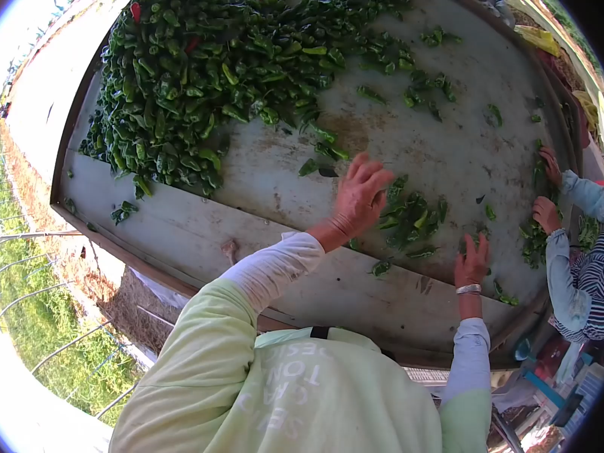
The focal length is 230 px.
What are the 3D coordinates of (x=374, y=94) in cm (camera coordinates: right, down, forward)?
(16.1, -28.4, 42.4)

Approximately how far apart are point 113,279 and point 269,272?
2.523m

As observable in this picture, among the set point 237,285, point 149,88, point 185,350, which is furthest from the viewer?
point 149,88

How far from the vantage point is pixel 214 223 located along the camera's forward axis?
1.551 feet

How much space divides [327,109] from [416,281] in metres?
0.423

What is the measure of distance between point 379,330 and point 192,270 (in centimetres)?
46.9

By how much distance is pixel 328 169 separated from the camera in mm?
462

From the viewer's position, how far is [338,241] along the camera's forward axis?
1.192 feet

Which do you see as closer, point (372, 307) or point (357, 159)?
point (357, 159)

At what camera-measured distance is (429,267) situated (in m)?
0.476

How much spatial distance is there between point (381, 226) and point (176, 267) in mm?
483

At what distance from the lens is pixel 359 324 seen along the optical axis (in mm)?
488

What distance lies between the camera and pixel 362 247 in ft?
1.557

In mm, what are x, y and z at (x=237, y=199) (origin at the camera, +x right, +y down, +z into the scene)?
(-141, -60, 488)

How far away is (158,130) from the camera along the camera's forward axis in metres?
0.395

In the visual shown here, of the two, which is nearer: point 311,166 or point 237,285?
point 237,285

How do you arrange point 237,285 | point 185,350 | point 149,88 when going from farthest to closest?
point 149,88, point 237,285, point 185,350

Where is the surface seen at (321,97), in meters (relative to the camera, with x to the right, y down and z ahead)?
(0.047, -0.279, 0.444)

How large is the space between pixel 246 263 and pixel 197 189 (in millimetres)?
248

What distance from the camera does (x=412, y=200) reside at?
43.9 cm

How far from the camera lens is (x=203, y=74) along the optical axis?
14.86 inches

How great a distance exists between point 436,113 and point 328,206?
1.118ft

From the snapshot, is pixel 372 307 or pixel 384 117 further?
pixel 372 307
